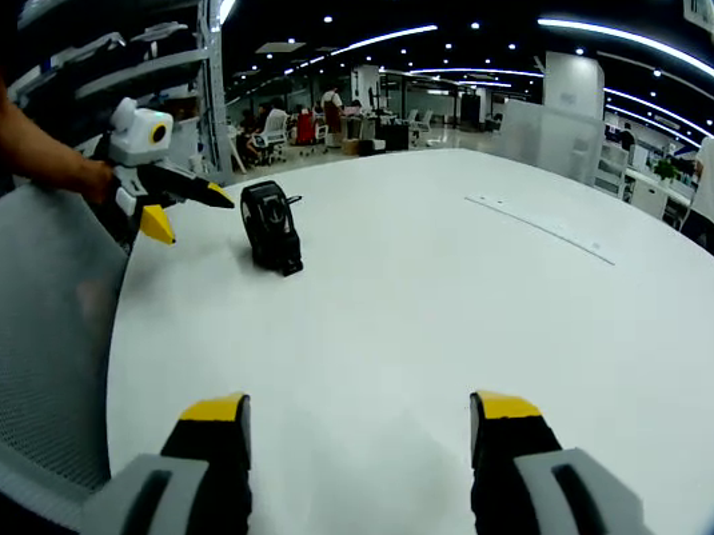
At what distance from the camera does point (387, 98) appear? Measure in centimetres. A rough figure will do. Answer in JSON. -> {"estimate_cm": 498}
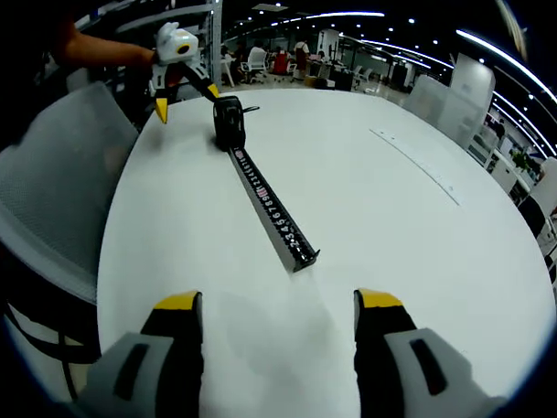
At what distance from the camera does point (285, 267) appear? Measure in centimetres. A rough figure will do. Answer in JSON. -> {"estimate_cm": 17}
